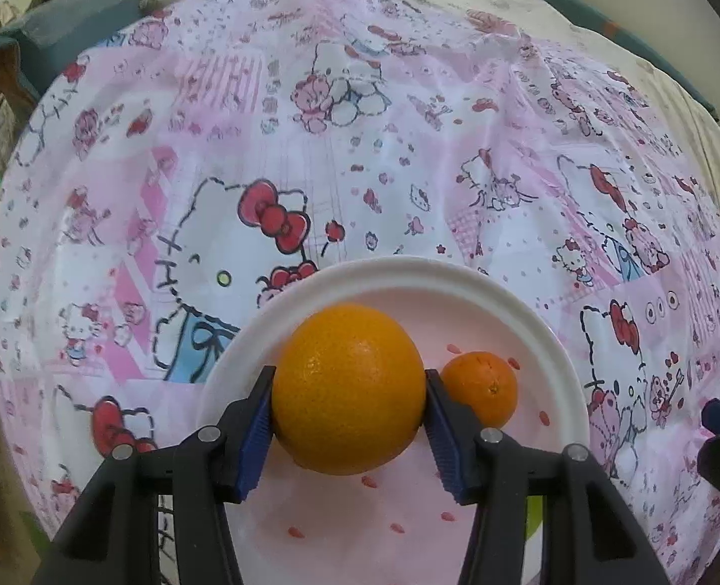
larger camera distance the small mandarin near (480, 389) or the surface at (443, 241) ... The surface at (443, 241).
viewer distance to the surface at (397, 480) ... 13.3 cm.
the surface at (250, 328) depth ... 13.1 cm.
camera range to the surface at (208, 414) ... 11.5 cm.
